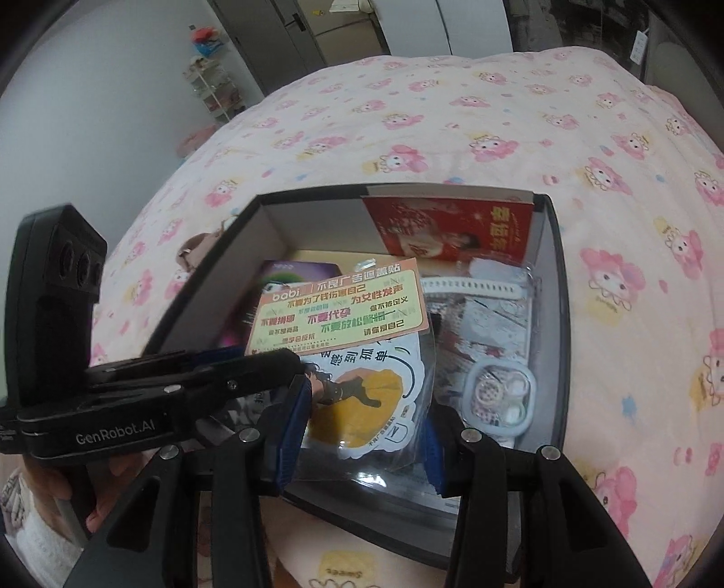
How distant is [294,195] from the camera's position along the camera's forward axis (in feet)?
0.879

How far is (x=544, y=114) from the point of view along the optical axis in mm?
355

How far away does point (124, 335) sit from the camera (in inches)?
16.39

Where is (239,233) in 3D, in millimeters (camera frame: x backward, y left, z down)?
(-275, 129, -83)

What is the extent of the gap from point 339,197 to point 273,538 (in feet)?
1.041

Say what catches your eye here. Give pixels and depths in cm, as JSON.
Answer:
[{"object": "pink cartoon-print bedspread", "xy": [453, 112], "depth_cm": 43.3}, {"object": "small case", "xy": [500, 398], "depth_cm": 15.2}, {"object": "black box", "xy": [559, 316], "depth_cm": 12.7}, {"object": "white strap", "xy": [471, 284], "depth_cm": 20.4}, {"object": "red booklet", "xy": [453, 225], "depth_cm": 21.4}]

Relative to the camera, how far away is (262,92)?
82.77 inches

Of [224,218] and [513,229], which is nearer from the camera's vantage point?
[513,229]

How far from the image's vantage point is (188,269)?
424 millimetres

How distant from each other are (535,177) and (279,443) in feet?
1.325

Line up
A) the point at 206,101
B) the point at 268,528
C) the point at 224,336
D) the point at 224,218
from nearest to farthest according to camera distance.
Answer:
the point at 268,528 < the point at 224,336 < the point at 224,218 < the point at 206,101

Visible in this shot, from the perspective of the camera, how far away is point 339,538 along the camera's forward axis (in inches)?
6.26

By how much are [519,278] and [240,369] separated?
0.694 feet

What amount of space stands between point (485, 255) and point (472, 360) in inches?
3.99

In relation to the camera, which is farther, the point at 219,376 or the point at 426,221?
the point at 426,221

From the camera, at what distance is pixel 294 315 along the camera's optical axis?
0.162 metres

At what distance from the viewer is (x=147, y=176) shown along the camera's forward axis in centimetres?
153.6

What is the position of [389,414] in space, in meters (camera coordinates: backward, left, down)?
(-0.108, -0.013, 0.042)
